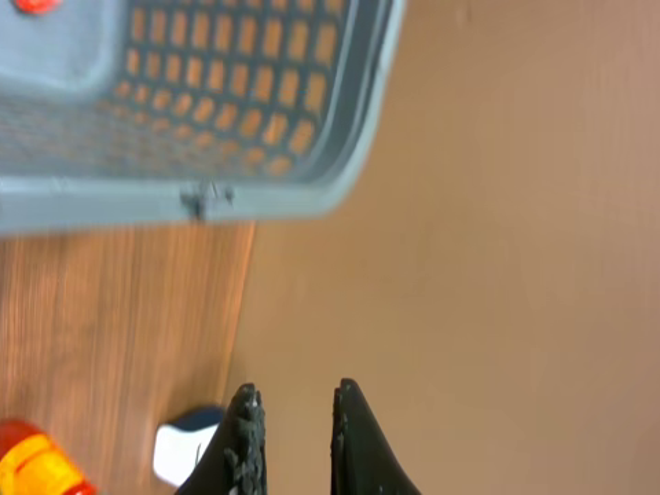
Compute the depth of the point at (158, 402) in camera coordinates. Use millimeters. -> About 624mm
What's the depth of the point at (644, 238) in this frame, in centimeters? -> About 50.6cm
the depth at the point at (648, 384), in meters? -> About 0.513m
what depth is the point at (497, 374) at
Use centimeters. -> About 58.7cm
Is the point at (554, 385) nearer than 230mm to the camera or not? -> No
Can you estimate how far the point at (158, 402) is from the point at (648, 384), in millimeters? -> About 617mm
